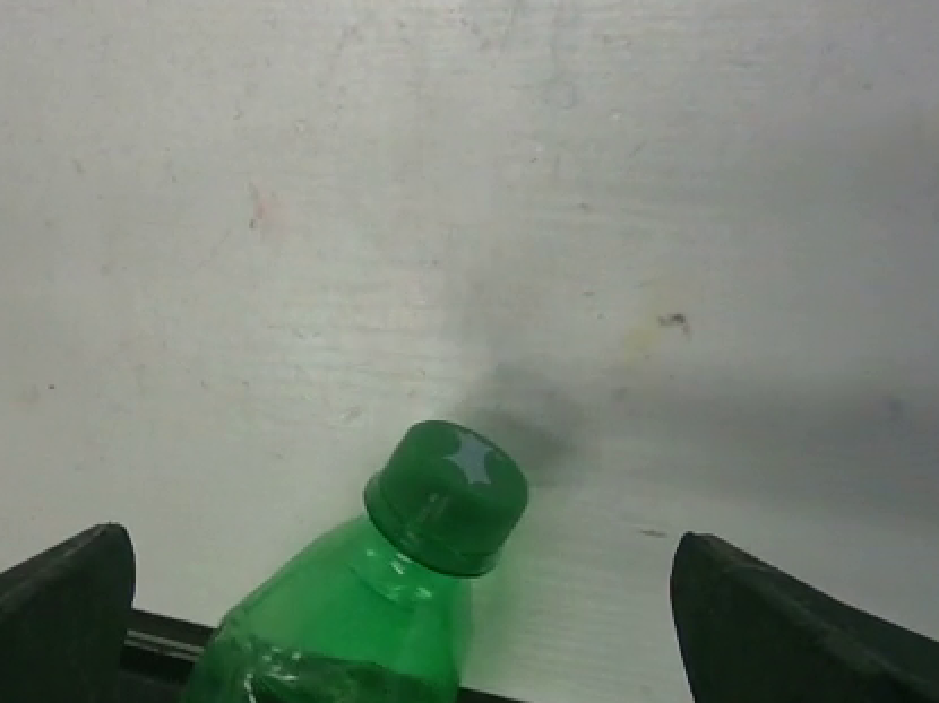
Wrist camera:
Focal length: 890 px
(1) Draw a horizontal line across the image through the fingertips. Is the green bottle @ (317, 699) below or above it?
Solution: below
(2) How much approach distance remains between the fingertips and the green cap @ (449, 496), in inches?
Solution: 0.9
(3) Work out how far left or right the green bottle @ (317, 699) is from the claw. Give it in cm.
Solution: left by 1.9
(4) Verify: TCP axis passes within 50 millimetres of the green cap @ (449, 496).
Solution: yes
